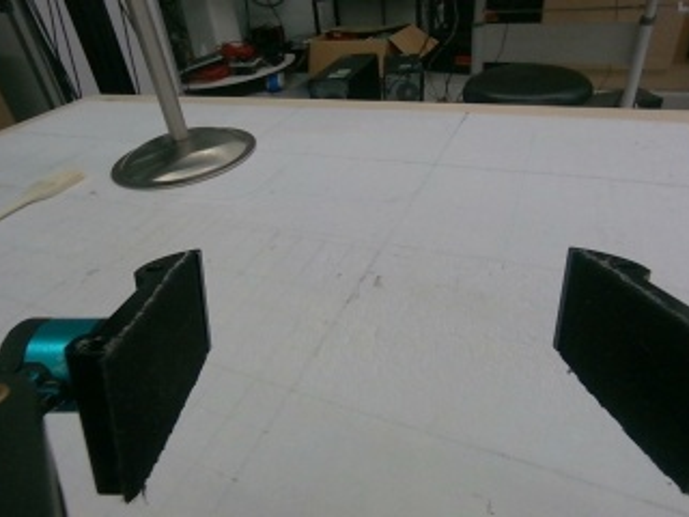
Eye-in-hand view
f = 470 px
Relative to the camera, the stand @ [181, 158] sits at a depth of 0.450 meters.
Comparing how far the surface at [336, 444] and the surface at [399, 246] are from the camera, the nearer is the surface at [336, 444].
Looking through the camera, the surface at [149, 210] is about 0.390 meters away.
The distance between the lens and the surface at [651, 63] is 2.052 meters.
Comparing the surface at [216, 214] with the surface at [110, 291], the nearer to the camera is the surface at [110, 291].
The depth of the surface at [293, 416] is 0.208 meters.
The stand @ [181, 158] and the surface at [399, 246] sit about 0.257 meters from each other.
